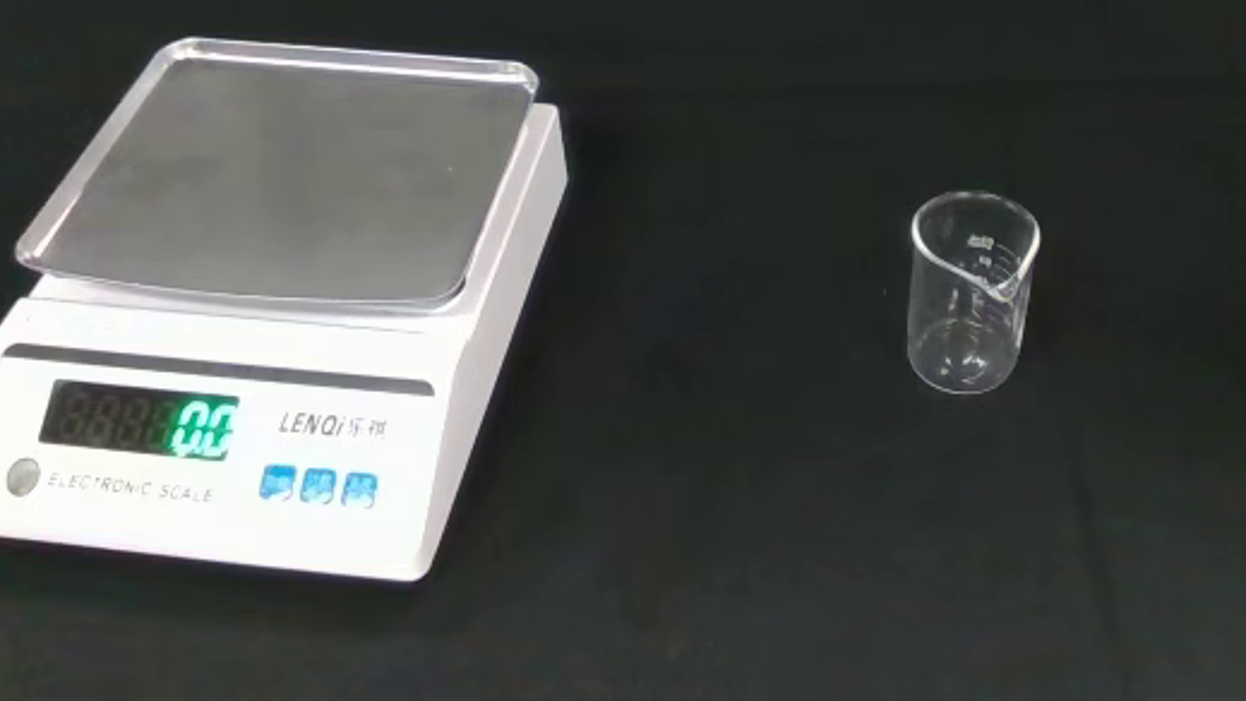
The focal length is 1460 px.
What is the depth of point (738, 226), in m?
0.722
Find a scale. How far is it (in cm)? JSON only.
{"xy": [286, 250], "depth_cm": 61.0}
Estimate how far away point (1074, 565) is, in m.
0.577
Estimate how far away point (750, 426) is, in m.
0.628
